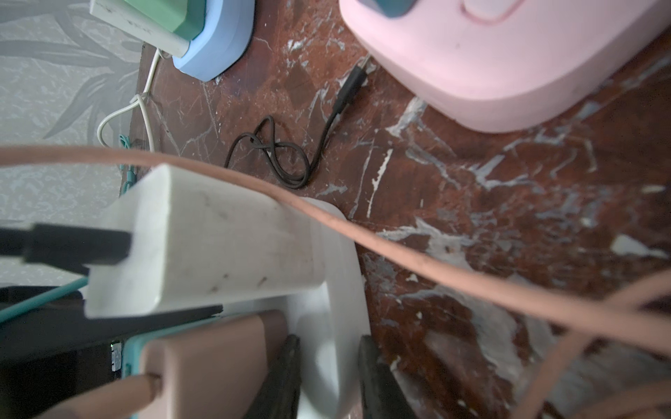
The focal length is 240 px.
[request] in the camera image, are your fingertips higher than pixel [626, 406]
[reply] yes
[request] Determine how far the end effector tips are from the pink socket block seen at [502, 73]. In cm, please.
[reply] 10 cm
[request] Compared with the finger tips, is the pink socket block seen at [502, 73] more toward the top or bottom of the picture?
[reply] top
